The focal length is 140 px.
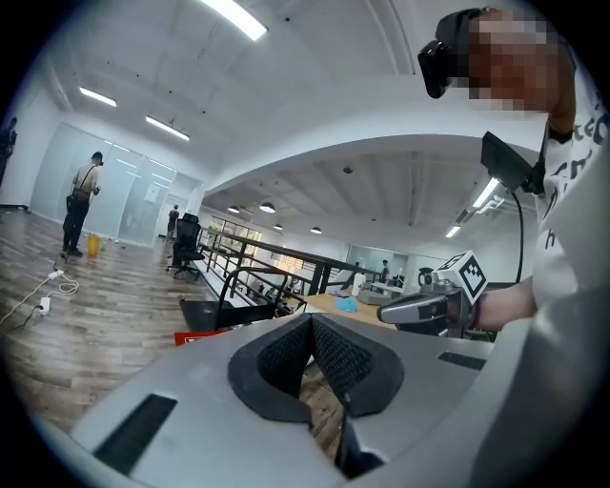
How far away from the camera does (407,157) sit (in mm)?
2417

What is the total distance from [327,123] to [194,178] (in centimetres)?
426.7

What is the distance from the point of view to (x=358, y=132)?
47.98 inches

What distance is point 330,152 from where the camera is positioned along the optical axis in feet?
4.836

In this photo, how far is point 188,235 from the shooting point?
2374 mm

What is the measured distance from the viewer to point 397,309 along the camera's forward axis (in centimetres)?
18.0

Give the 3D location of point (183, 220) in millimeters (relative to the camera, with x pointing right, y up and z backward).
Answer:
(-2419, 400, -2275)

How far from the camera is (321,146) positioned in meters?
1.448

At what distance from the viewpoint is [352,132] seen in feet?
4.155

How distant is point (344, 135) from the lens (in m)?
1.311

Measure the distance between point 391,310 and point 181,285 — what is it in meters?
2.731

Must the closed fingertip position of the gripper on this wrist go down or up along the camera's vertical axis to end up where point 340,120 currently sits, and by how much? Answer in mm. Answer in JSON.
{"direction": "up", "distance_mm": 1517}

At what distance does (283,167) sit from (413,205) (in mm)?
4225

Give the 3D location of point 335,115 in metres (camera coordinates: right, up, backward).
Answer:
(0.362, 1.630, -1.502)

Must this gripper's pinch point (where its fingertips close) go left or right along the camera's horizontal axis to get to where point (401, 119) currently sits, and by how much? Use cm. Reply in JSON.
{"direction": "right", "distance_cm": 89.1}

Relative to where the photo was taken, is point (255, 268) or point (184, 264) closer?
point (255, 268)

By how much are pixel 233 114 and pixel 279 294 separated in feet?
12.660

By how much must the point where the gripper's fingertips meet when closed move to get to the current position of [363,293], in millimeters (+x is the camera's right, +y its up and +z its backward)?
(404, -333, -888)

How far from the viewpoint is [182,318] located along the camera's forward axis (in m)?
1.090

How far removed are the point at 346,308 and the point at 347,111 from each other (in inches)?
83.72

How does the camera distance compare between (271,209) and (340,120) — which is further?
(271,209)

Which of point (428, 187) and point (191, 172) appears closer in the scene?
point (428, 187)

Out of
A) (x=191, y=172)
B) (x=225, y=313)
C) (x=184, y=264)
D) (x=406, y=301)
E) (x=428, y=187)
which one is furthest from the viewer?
(x=191, y=172)

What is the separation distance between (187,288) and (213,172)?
12.562ft

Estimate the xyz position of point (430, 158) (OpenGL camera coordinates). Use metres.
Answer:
(2.440, 1.652, -2.122)

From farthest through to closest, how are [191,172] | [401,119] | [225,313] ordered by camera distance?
1. [191,172]
2. [401,119]
3. [225,313]

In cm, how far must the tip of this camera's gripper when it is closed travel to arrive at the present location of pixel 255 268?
81.7
